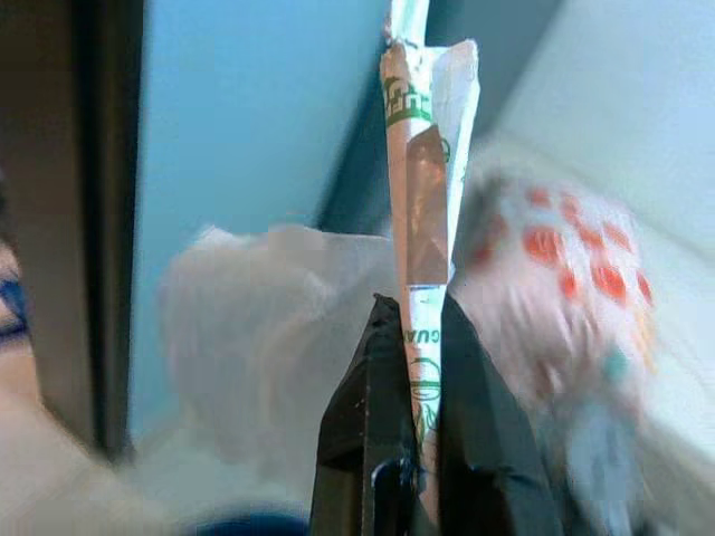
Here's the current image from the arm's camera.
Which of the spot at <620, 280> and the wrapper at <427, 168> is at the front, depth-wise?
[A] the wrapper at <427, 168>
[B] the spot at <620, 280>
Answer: [A]
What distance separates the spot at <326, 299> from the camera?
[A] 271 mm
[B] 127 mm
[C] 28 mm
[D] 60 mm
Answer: [B]
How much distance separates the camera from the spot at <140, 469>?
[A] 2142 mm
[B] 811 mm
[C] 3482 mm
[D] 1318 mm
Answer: [B]
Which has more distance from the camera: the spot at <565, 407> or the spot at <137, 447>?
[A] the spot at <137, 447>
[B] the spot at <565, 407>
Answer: [A]
